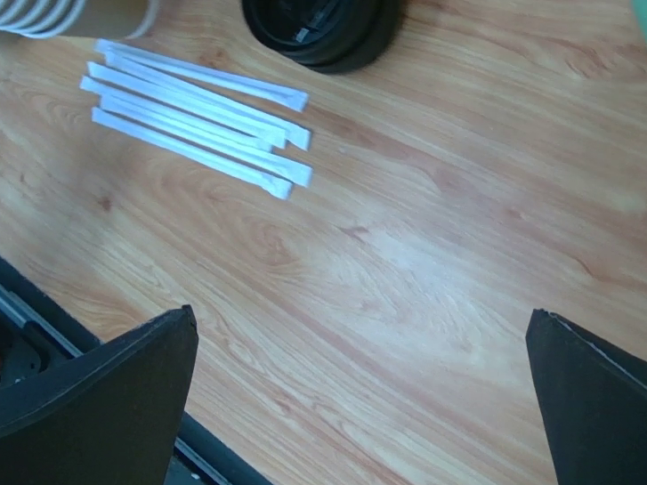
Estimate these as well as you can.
Between the point at column 125, row 193 and the point at column 596, row 330, which is nearer the lens? Tell me briefly.
Answer: The closer one is the point at column 596, row 330.
What's farther from the viewpoint: the point at column 470, row 181 or the point at column 289, row 432? Tell me briefly.
Answer: I'd go with the point at column 289, row 432.
distance the point at column 596, row 330 and the point at column 289, row 432
No need to be exact. Tell me briefly.
Answer: About 9 inches, straight-line.
Range to the point at column 456, row 58? No need to be exact. Tell me briefly.
Answer: Depth: 15 inches.
